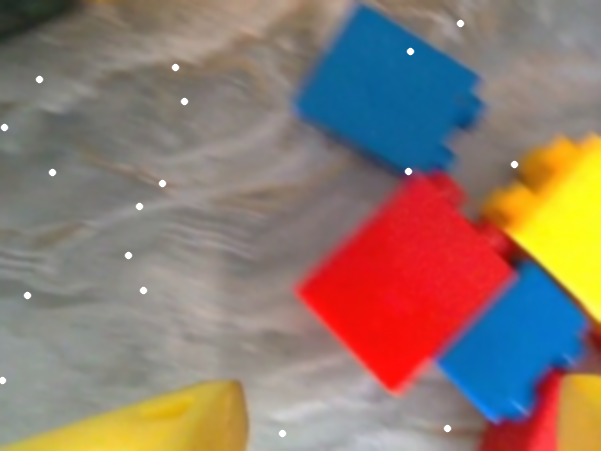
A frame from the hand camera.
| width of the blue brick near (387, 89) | 3.8 cm |
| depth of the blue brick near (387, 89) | 15.7 cm |
